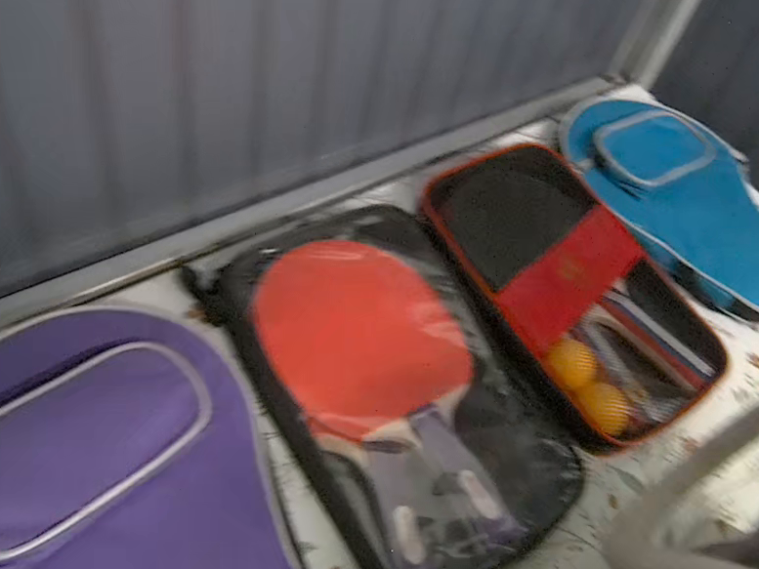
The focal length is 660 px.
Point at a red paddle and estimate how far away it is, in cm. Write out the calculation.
Position in the image: (363, 341)
Edge pixels: (295, 249), (489, 521)
Size in the image = sqrt((489 - 295)^2 + (521 - 249)^2) = 334 px
True size ≈ 23.0 cm
Distance from the camera = focal length * true size / size in the image = 660 * 23.0 / 334 = 45.4 cm
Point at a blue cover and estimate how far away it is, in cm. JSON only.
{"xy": [656, 165], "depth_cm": 65.3}
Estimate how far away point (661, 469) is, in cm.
50.9
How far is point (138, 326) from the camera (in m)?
0.440
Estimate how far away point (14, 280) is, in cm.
45.8
